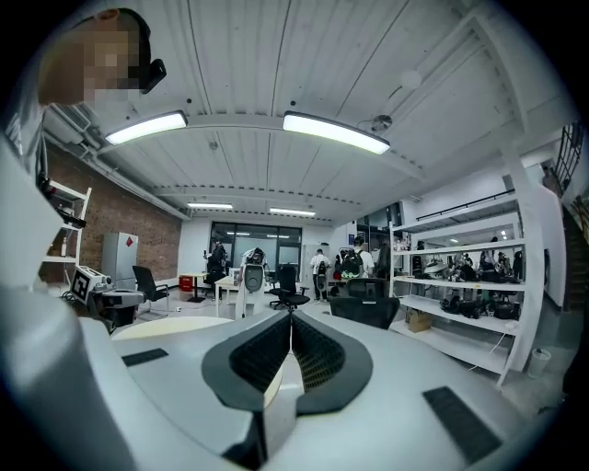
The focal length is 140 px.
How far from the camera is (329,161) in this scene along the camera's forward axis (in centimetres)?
218.9

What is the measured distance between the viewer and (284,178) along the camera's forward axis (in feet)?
9.185

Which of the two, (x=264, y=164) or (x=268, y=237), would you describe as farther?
(x=268, y=237)

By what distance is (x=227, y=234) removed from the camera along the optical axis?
4.920 metres

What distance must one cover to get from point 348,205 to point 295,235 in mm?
2189

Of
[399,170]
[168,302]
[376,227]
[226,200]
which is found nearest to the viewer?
[399,170]

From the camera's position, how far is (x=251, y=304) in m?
2.551

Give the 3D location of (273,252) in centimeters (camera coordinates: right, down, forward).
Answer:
(-55.8, 40.4, 506.8)

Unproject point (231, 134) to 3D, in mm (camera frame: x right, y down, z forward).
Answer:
(-830, -1545, 1640)

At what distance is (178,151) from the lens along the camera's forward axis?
1.782m

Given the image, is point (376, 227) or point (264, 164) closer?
point (264, 164)

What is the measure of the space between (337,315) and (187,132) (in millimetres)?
2893

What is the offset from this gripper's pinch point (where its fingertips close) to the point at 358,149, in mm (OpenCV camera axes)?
(969, -1330, 1501)

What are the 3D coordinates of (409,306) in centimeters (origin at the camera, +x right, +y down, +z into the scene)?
(186.6, 100.7, 163.2)

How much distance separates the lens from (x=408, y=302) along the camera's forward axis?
5.777 feet

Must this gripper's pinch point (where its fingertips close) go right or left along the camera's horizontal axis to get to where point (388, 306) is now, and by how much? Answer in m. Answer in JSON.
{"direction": "right", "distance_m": 0.742}

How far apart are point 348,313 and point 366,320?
0.523 ft

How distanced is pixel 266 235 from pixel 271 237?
0.184 m

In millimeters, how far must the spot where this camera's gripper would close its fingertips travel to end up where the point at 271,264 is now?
5013

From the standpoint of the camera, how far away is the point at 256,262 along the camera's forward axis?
2507mm

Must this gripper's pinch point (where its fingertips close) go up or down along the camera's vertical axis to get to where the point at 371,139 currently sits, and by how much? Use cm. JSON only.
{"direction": "up", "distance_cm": 117.1}

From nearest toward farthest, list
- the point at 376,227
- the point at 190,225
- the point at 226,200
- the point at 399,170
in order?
the point at 399,170
the point at 226,200
the point at 190,225
the point at 376,227

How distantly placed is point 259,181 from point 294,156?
112.0cm

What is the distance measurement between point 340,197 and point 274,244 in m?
2.789

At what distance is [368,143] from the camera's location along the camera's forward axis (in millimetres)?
1249

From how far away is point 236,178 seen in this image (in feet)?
9.288
